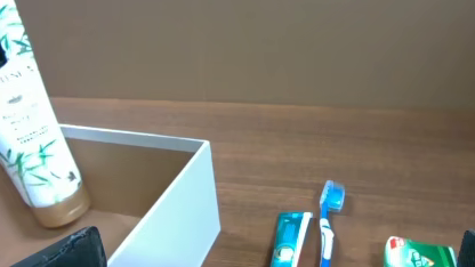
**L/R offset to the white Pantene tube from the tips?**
22.6 cm to the left

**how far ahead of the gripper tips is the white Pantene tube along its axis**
19.0 cm

